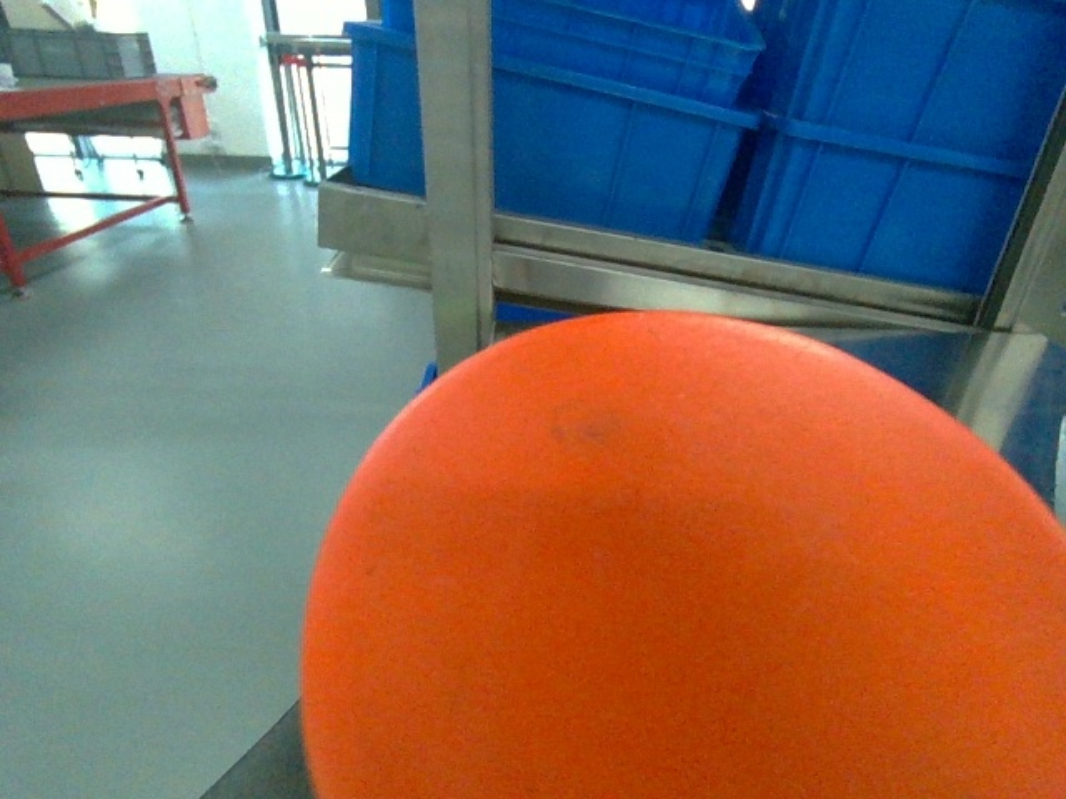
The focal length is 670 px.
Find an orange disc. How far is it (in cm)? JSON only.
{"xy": [668, 556], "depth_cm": 6.5}
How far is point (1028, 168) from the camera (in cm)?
72.0
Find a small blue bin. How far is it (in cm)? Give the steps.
Pixel: (841, 200)
Endpoints: (868, 273), (892, 141)
Apparent size = sqrt((892 - 868)^2 + (273 - 141)^2) = 134 px
Actual size ≈ 15.1 cm
Depth = focal length * actual size / apparent size = 670 * 15.1 / 134 = 75.5 cm
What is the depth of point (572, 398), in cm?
7.8
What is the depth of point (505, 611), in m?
0.065
